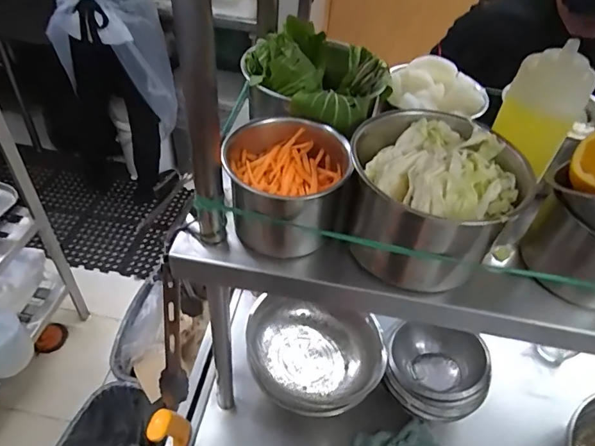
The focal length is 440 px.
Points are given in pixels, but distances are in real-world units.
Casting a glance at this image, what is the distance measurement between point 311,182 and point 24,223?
44.59 inches

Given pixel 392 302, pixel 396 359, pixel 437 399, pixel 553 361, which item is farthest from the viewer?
pixel 553 361

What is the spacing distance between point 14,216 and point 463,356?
120.0 centimetres

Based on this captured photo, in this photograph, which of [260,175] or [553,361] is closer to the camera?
[260,175]

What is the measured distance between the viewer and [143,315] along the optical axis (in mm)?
1195

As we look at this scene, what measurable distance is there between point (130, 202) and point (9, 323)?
0.89 metres

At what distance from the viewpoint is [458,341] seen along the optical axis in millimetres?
715

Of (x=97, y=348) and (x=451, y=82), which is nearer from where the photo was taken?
(x=451, y=82)

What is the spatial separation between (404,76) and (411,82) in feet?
0.04

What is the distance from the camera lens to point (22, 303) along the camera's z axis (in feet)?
4.42

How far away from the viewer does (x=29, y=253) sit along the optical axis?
1.38 m

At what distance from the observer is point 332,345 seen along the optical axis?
75.8cm

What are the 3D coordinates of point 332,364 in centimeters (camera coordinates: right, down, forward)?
(5.8, 23.4, 72.9)

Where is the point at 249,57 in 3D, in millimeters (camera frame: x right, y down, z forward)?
(-52, -181, 482)

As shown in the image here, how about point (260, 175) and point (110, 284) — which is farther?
point (110, 284)

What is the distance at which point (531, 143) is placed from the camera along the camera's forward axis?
418 mm

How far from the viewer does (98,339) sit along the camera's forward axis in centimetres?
163.1

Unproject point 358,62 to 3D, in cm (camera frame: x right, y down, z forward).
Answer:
(6.8, -18.1, 50.0)

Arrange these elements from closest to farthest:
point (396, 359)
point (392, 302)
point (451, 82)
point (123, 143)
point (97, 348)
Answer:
point (392, 302)
point (451, 82)
point (396, 359)
point (97, 348)
point (123, 143)

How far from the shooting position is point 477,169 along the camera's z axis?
0.40 meters

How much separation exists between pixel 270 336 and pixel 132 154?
4.882 ft

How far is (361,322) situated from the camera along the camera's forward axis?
73.5 cm

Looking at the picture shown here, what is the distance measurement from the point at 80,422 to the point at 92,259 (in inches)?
36.27
